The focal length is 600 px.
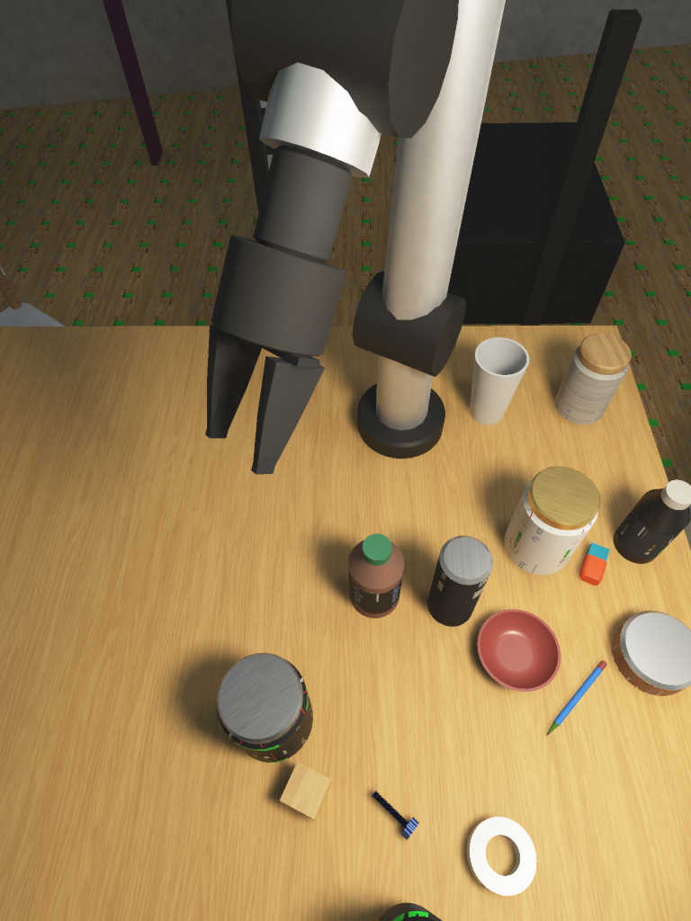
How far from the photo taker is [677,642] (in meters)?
0.64

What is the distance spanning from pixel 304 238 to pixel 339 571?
0.46 metres

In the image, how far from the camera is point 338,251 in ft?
8.30

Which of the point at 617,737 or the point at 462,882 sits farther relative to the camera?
the point at 617,737

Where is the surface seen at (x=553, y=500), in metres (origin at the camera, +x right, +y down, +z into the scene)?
(0.220, 0.042, 0.635)

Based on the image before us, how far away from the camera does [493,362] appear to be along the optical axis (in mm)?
821

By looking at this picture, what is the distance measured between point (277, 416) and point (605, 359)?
0.53 m

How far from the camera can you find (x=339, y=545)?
0.75 meters

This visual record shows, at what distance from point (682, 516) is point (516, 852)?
0.38 m

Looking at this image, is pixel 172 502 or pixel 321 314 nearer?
pixel 321 314

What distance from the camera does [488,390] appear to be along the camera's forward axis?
30.94 inches

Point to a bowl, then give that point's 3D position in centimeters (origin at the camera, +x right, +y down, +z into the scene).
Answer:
(519,650), at (19.5, 21.3, 67.2)

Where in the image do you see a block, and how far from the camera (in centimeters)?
[306, 791], 57.1 centimeters

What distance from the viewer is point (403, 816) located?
590mm

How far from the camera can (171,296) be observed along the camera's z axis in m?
2.39

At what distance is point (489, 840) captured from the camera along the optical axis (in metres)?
0.56

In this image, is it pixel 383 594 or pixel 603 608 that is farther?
pixel 603 608

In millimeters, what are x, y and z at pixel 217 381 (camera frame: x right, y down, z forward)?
(-92, -57, 433)

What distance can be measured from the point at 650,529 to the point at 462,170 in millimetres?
432
